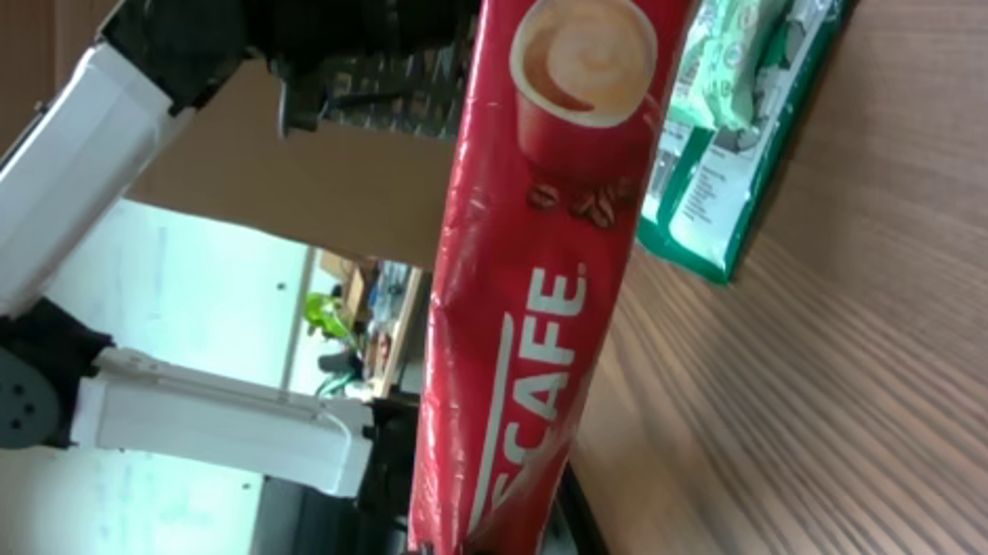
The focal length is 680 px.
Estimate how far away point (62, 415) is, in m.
0.418
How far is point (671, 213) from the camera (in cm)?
44.0
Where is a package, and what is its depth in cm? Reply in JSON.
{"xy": [581, 24], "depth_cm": 7.9}
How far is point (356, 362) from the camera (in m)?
2.298
